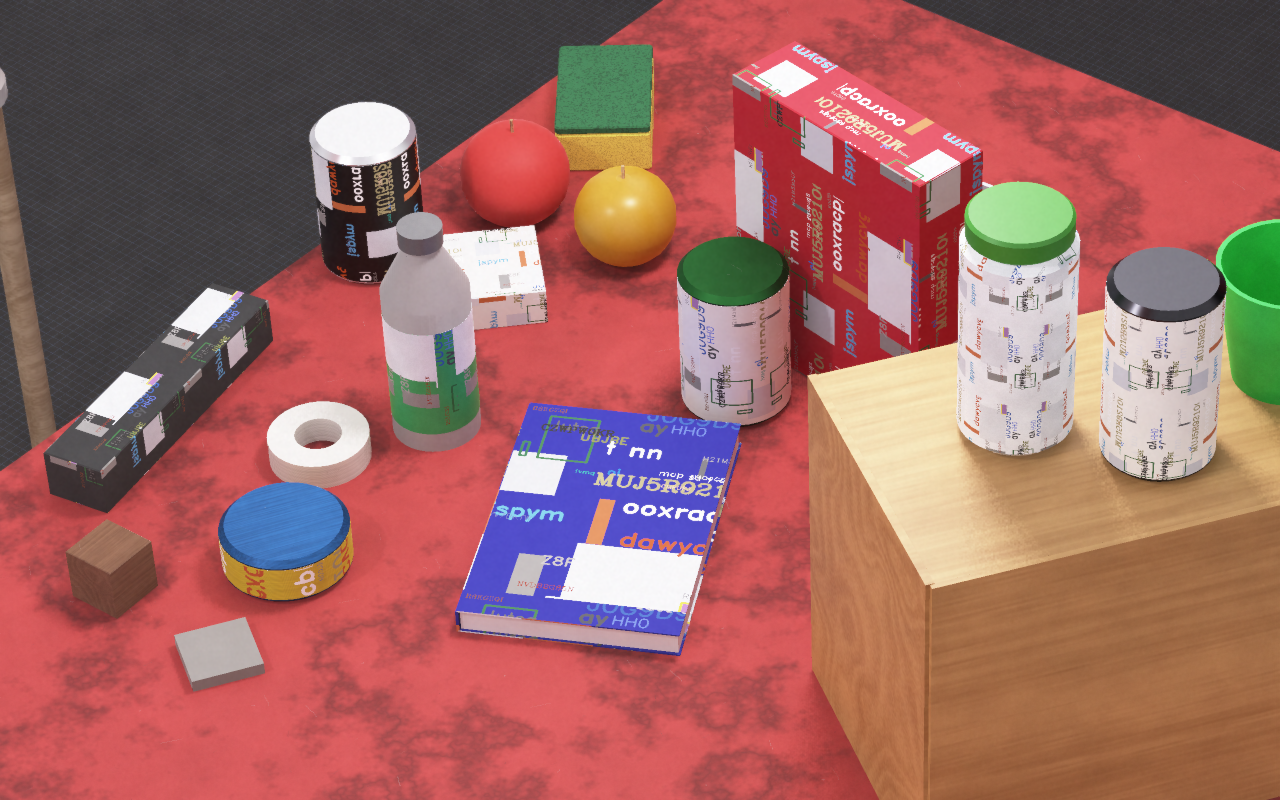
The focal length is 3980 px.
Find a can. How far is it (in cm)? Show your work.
Position in the image: (734, 330)
Edge pixels: (732, 237), (735, 422)
Span in the image = sqrt((735 - 732)^2 + (422 - 237)^2) = 185 px
True span: about 12.3 cm
Distance = focal length * true span / span in the image = 3980 * 12.3 / 185 = 264.6 cm
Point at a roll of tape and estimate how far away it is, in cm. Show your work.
Position in the image: (319, 428)
Edge pixels: (268, 450), (370, 439)
Span in the image = sqrt((370 - 268)^2 + (450 - 439)^2) = 103 px
True span: about 6.8 cm
Distance = focal length * true span / span in the image = 3980 * 6.8 / 103 = 262.8 cm
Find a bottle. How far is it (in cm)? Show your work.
Position in the image: (429, 340)
Edge pixels: (384, 335), (473, 327)
Span in the image = sqrt((473 - 384)^2 + (335 - 327)^2) = 89 px
True span: about 5.8 cm
Distance = focal length * true span / span in the image = 3980 * 5.8 / 89 = 259.4 cm
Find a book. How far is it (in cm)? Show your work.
Position in the image: (601, 529)
Edge pixels: (489, 515), (713, 540)
Span in the image = sqrt((713 - 489)^2 + (540 - 515)^2) = 225 px
True span: about 14.8 cm
Distance = focal length * true span / span in the image = 3980 * 14.8 / 225 = 261.8 cm
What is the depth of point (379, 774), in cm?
242.1
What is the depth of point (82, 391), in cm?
424.7
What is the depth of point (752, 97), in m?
2.603
